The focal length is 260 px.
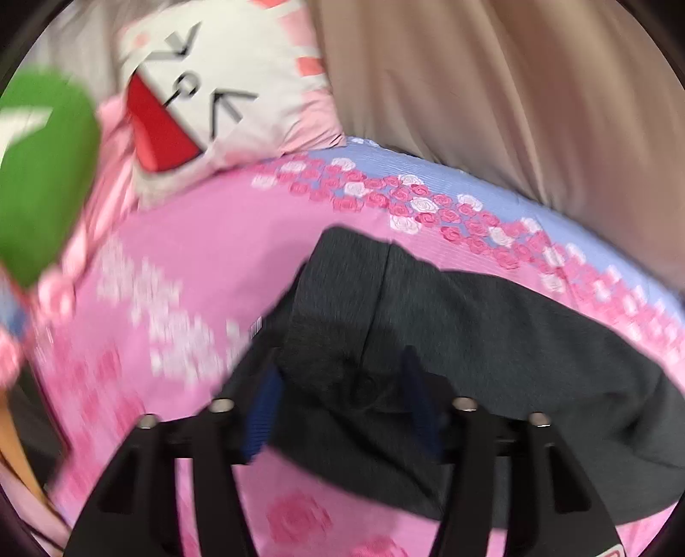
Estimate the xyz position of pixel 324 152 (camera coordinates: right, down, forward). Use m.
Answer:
(-0.035, -0.238, 0.422)

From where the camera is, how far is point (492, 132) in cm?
30.4

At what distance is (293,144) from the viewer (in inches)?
15.20

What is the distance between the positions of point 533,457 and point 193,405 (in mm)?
216

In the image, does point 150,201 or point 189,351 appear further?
point 150,201

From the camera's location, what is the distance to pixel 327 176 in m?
0.372

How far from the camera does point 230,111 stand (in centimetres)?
27.7

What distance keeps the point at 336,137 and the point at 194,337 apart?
0.415 metres

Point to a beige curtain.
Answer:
(513, 86)

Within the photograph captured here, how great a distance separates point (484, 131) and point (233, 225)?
383mm

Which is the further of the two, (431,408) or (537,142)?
(537,142)

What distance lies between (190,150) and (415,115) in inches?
13.63

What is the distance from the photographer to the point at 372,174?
0.395m

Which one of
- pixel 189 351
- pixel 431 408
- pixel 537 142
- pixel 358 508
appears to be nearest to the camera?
pixel 431 408

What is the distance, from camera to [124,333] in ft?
0.632

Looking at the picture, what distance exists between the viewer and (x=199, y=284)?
9.30 inches

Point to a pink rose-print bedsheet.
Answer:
(214,265)

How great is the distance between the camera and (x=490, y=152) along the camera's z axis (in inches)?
13.23

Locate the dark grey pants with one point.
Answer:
[449, 342]

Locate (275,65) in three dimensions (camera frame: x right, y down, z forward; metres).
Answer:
(-0.099, -0.319, 0.271)
